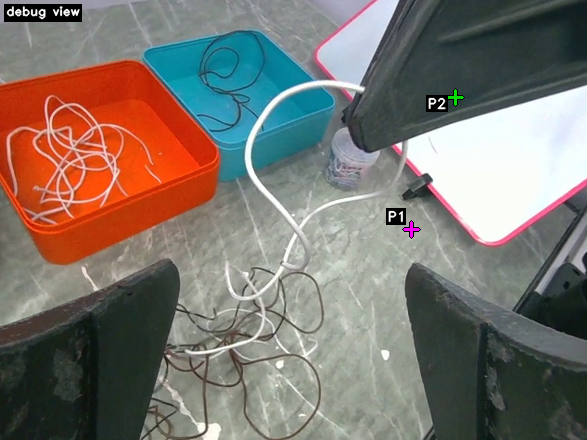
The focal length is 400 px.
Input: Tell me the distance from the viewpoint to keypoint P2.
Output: Depth: 11.7 cm.
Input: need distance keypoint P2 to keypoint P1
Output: Close to 39.5 cm.
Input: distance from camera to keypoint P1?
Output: 49.6 cm from the camera.
